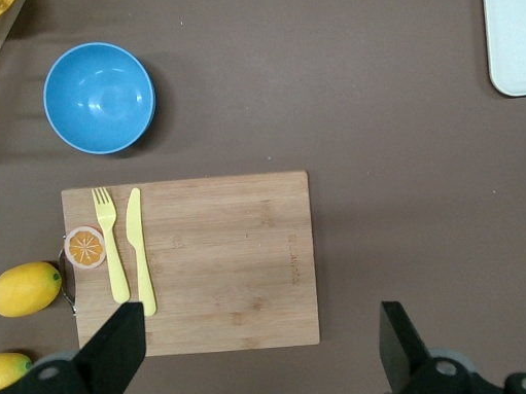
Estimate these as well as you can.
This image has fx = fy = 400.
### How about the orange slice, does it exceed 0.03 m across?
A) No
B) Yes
B

